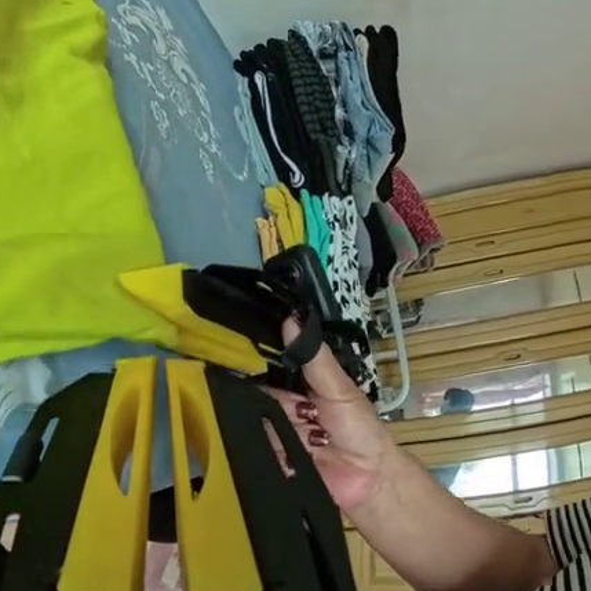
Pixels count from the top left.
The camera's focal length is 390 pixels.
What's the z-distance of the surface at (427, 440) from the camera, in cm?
Depth: 196.4 cm.
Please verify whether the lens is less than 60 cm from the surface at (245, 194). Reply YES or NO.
NO
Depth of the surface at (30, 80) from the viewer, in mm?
That's 229 mm.
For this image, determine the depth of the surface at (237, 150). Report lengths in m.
Approximately 0.842 m.
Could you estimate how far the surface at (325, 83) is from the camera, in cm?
Depth: 97.4 cm.
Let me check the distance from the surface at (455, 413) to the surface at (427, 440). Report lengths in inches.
The distance is about 7.8 in.
